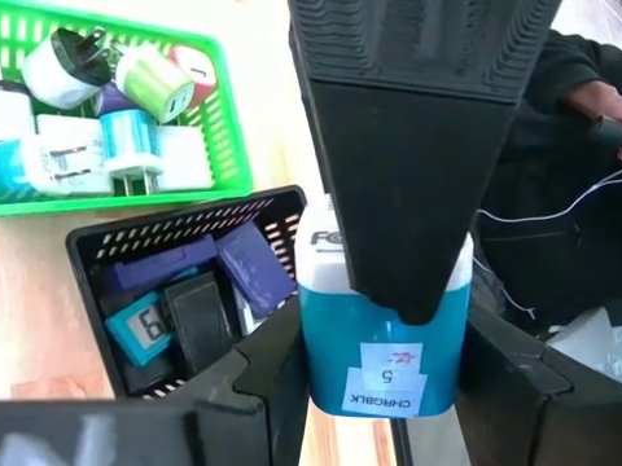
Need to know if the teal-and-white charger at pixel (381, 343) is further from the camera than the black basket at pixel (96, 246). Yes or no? No.
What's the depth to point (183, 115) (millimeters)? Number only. 312
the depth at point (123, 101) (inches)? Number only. 10.1
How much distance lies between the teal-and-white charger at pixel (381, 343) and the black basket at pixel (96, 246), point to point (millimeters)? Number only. 202
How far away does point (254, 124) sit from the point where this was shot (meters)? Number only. 0.364
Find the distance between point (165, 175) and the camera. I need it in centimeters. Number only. 27.7
